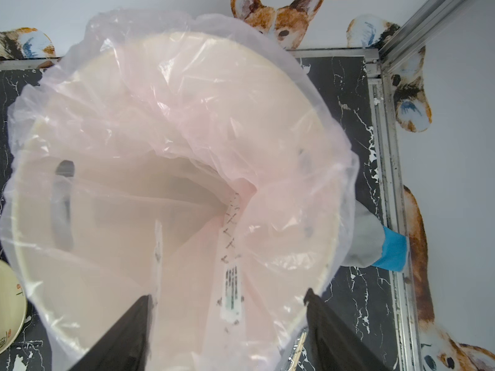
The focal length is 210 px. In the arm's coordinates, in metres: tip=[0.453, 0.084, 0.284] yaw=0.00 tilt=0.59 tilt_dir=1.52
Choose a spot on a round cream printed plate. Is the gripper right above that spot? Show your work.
Round cream printed plate: pixel (6, 303)
Going straight down, the gripper lands at: (229, 279)
Error right in the picture ≈ -0.351 m
Error up in the picture ≈ -0.093 m
Picture right, in the arm's axes = (cos(yaw), sin(yaw)) = (cos(0.00), sin(0.00)) = (1.000, 0.000)
Picture up, in the arm's axes = (-sin(yaw), cos(yaw)) = (0.000, 1.000)
Move = error right × picture right + error up × picture up = -0.351 × (1.000, 0.000) + (-0.093) × (0.000, 1.000) = (-0.351, -0.093) m
Goal = tip + move = (0.453, 0.084) + (-0.351, -0.093) = (0.102, -0.009) m
Length of the move = √((-0.351)² + (-0.093)²) = 0.363 m
Lined up (within 0.02 m)? 0.363 ≥ 0.02, so no
